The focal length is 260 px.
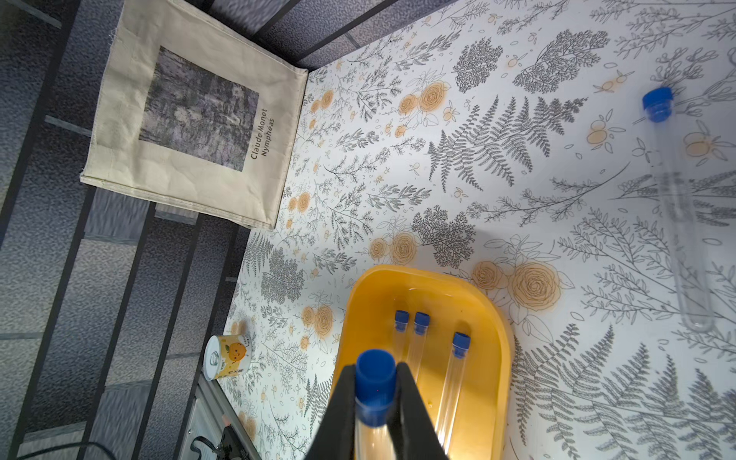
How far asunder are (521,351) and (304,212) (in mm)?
398

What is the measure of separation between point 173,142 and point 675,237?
66.5 centimetres

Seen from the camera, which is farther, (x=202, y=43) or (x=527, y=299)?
(x=202, y=43)

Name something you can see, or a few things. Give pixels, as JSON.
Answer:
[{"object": "yellow tray", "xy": [497, 339]}]

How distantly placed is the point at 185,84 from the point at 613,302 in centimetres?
67.0

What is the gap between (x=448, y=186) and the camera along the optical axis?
12.00 inches

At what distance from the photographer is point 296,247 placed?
0.491 m

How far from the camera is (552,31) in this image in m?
0.263

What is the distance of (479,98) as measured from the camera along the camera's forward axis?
0.302 meters

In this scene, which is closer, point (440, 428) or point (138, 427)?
point (440, 428)

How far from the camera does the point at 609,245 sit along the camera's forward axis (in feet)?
0.662

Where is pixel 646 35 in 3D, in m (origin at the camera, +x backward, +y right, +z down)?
(-0.213, 0.228, -0.153)

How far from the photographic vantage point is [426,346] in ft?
0.907

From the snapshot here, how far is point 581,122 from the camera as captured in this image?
0.757 ft

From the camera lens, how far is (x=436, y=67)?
1.167ft

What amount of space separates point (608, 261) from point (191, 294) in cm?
77.2

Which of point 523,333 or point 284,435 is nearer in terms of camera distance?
point 523,333

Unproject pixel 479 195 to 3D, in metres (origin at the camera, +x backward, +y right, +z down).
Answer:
(-0.278, 0.117, -0.037)
